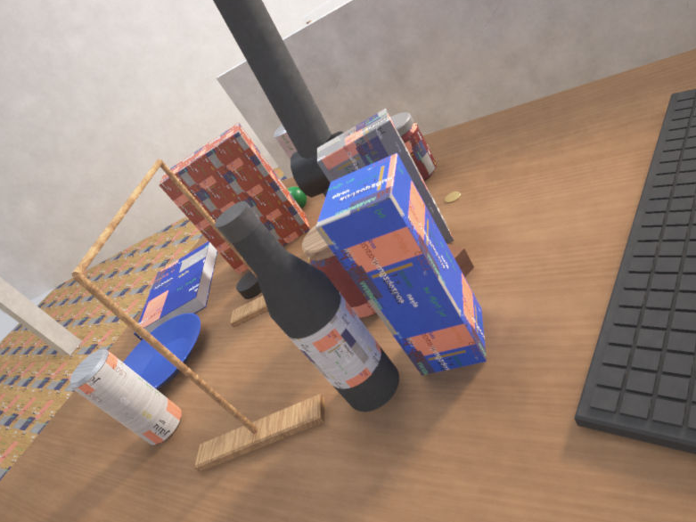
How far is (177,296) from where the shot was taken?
83.4 cm

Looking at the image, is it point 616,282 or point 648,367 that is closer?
point 648,367

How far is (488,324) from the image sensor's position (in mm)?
458

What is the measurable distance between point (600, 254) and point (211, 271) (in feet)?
2.207

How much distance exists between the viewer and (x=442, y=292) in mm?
381

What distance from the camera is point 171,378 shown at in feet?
2.245

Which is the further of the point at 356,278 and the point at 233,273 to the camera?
the point at 233,273

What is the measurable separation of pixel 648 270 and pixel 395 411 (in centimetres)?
24.9

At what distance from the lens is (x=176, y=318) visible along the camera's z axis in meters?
0.783

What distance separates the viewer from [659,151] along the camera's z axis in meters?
0.491

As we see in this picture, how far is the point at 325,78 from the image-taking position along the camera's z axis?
107.6 cm

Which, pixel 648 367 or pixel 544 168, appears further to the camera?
pixel 544 168

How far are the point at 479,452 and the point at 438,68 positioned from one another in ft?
2.654

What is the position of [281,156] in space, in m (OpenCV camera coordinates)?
(-0.184, -0.289, 1.299)

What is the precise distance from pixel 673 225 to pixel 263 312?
505mm

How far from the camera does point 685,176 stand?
0.443 m

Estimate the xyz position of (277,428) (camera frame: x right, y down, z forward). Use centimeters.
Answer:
(-7.3, 17.3, 48.7)
